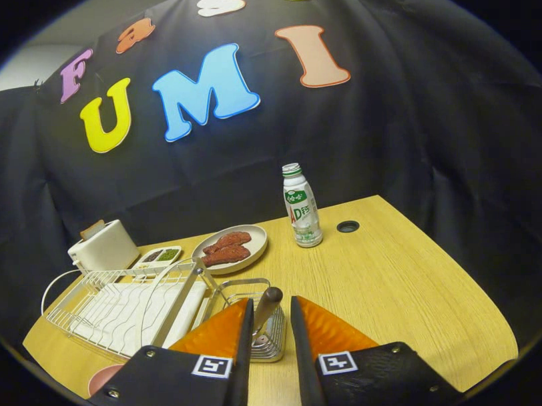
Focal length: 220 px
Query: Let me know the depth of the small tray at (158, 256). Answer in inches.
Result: 23.1 inches.
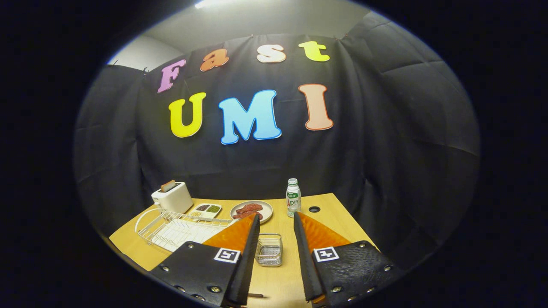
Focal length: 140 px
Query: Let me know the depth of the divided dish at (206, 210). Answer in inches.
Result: 24.5 inches.
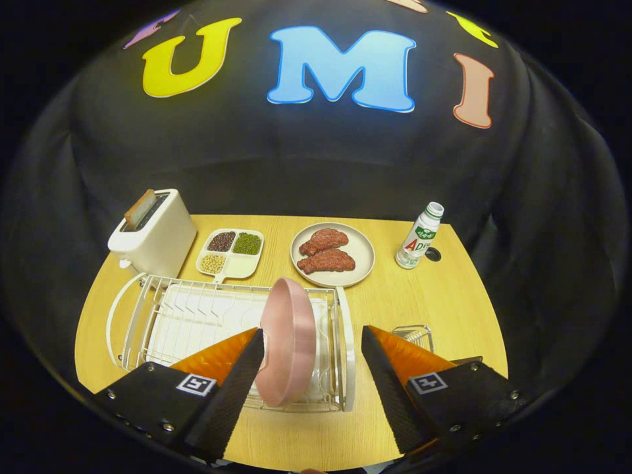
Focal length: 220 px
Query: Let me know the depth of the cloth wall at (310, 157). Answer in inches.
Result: 21.4 inches.
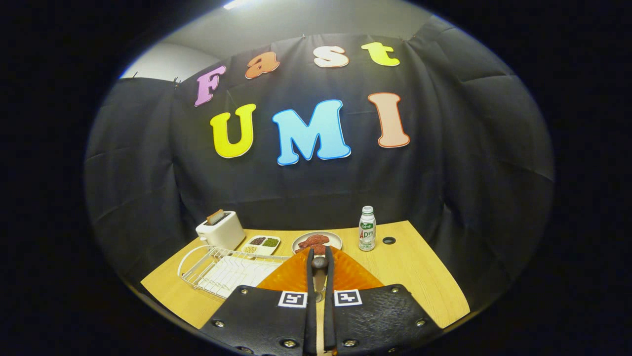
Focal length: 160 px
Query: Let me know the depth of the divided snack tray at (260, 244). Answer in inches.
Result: 25.4 inches.
